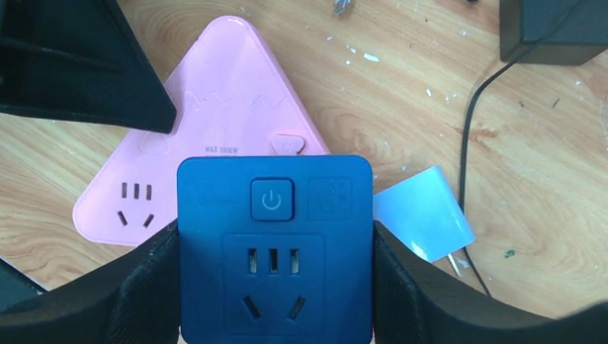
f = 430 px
Which of the two, the spot at (28, 215) or the spot at (134, 342), is further from the camera?

The spot at (28, 215)

Using depth, how far is the spot at (477, 177) from the spot at (134, 342)?

19.8 cm

Now find how far the spot at (174, 263) is from the spot at (429, 71).

18.2 cm

